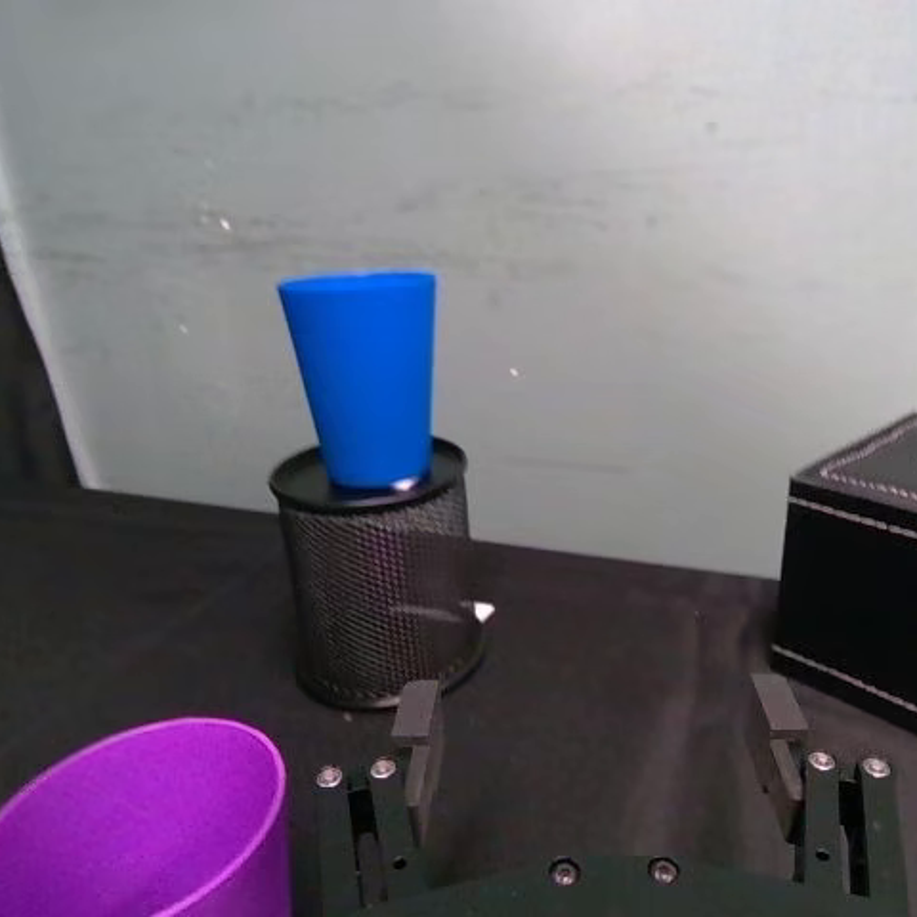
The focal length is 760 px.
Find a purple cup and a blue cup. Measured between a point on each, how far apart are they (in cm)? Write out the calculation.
Purple cup: pixel (161, 822), depth ≈ 19.2 cm
Blue cup: pixel (360, 325), depth ≈ 27.9 cm
Gap in the image plane ≈ 14.7 cm
Depth gap = 27.9 - 19.2 = 8.7 cm
Straight-line distance = sqrt(gap in the image plane^2 + depth gap^2) = sqrt(14.7^2 + 8.7^2) = 17.1 cm
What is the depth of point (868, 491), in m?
0.288
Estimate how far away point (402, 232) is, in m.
0.719
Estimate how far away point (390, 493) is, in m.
0.296
